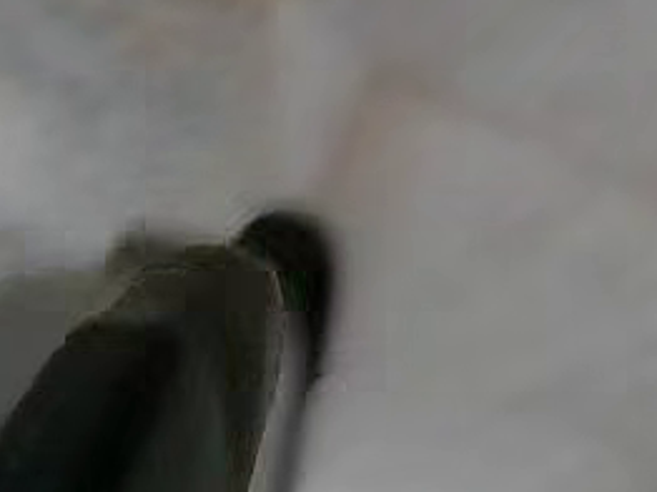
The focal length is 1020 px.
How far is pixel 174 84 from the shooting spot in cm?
65.7

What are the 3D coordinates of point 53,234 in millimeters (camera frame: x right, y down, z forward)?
(-175, -9, 674)

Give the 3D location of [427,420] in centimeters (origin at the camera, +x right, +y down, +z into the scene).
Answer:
(6.4, 11.2, 66.3)

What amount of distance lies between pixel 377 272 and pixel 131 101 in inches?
7.51

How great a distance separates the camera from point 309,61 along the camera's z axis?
2.128ft

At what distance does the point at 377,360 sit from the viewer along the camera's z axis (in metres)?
0.662

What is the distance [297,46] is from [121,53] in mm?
111

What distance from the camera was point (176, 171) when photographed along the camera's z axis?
663 millimetres

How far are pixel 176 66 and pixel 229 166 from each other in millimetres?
72

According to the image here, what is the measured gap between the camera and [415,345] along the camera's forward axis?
0.659m

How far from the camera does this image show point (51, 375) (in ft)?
0.249

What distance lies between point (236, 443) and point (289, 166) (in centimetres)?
56.9

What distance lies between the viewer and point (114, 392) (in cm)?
7.3

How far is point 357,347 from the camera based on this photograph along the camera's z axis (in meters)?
0.662

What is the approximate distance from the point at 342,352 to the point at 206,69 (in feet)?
0.662

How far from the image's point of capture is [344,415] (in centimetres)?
66.7

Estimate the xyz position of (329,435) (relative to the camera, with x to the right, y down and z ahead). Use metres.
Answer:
(0.001, 0.121, 0.669)
